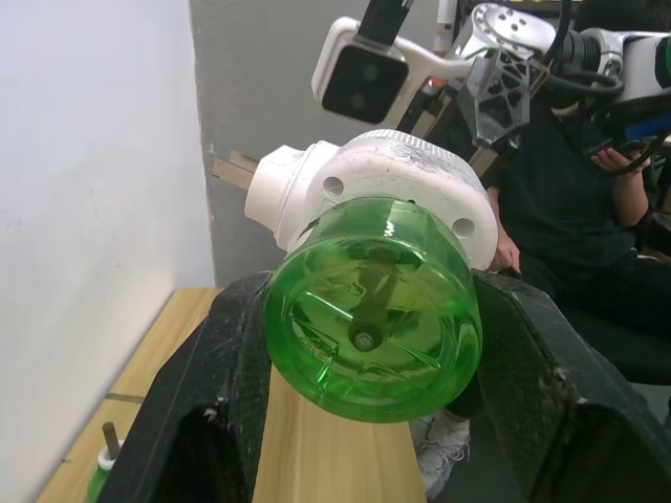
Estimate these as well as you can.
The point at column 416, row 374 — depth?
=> 0.086 meters.
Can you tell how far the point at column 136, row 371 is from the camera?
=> 0.424 meters.
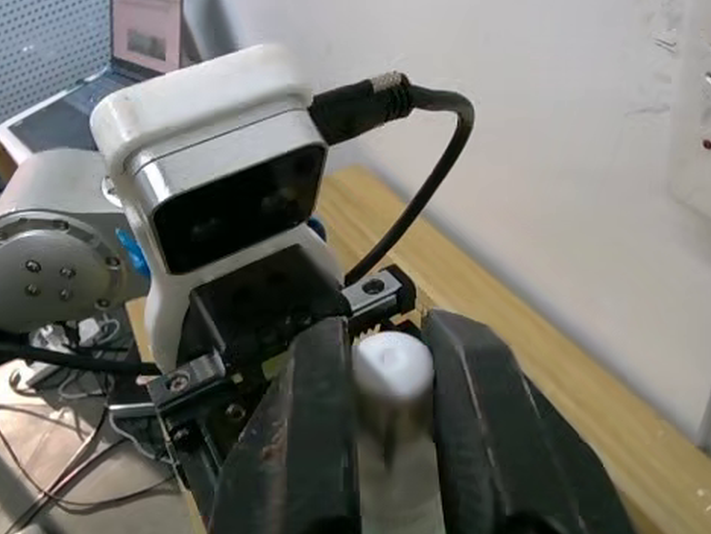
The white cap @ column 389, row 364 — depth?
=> 0.090 meters.
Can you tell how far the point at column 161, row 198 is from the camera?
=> 0.125 meters.
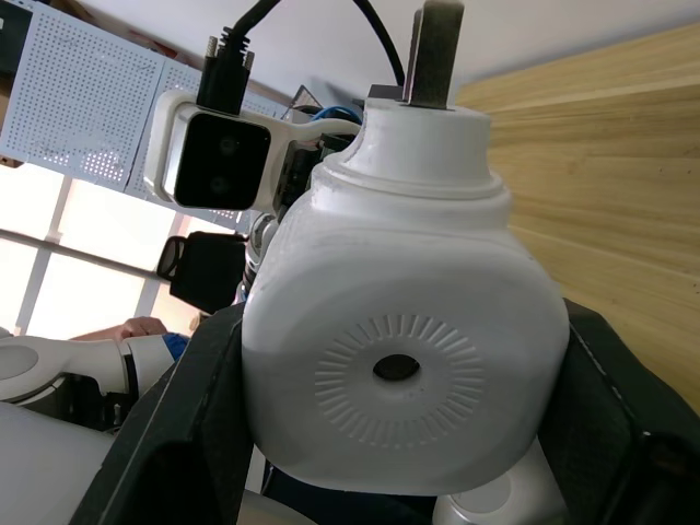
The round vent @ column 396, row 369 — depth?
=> 0.078 meters.
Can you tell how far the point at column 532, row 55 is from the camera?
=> 0.475 meters.
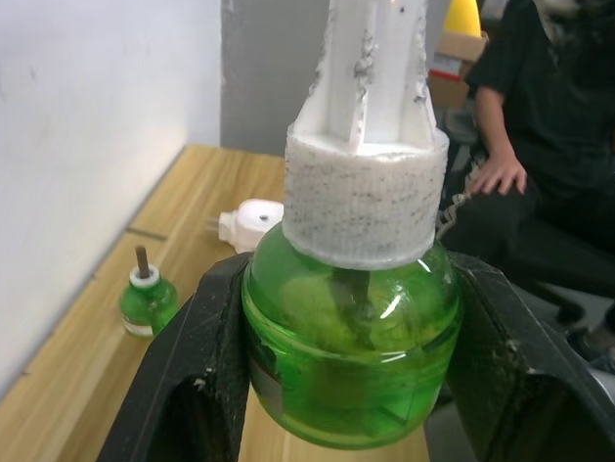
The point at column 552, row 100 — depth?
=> 0.862 meters.
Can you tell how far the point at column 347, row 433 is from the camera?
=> 0.072 meters.
